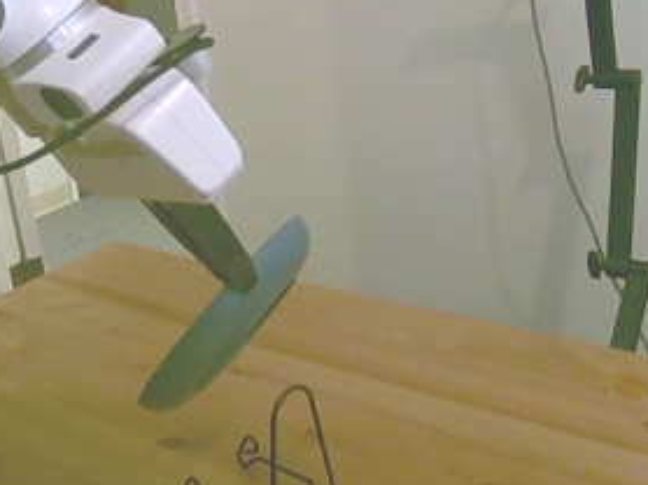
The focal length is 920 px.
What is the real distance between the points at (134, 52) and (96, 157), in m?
0.116
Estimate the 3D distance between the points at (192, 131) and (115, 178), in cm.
11.3
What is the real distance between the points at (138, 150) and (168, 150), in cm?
3.7
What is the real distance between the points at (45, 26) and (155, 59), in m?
0.067
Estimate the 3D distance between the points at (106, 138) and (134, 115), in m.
0.073
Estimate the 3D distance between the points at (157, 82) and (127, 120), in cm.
2.9
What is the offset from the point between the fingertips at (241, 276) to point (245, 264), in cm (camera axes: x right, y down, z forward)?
0.3, -0.9, -0.8
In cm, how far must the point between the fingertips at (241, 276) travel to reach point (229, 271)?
1.8
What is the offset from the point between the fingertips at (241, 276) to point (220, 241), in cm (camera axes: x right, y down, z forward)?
-1.4, -2.7, -2.3
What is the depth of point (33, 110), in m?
0.545
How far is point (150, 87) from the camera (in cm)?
51.4
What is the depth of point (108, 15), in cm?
55.2
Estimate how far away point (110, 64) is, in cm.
50.7
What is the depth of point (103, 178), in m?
0.627
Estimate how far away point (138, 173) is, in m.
0.569
